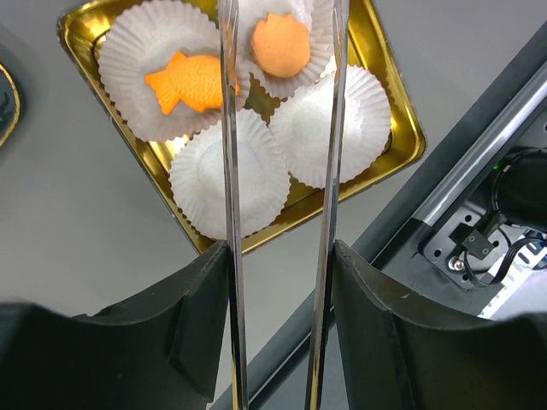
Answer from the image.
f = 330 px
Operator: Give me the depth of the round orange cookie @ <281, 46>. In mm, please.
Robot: roughly 222 mm
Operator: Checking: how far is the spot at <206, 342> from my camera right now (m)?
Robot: roughly 0.102 m
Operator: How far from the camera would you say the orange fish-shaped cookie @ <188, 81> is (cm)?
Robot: roughly 21.7 cm
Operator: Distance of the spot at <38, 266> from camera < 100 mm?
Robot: no
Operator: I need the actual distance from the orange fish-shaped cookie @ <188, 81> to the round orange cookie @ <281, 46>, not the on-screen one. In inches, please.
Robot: roughly 2.6 in
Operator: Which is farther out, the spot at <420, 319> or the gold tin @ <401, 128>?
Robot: the gold tin @ <401, 128>
